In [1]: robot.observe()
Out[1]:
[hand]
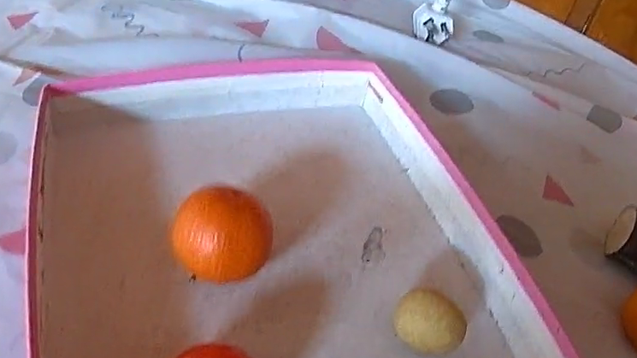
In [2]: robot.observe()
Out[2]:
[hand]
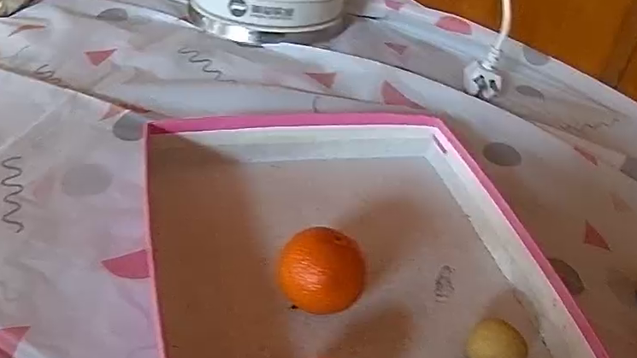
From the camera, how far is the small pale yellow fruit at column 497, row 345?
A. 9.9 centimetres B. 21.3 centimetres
B
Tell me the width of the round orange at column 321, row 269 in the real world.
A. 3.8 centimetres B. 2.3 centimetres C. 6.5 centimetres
A
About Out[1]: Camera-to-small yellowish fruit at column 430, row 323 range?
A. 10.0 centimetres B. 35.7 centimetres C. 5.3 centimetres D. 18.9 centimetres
D
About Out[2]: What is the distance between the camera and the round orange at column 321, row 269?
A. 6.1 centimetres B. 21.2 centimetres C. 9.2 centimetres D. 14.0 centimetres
B
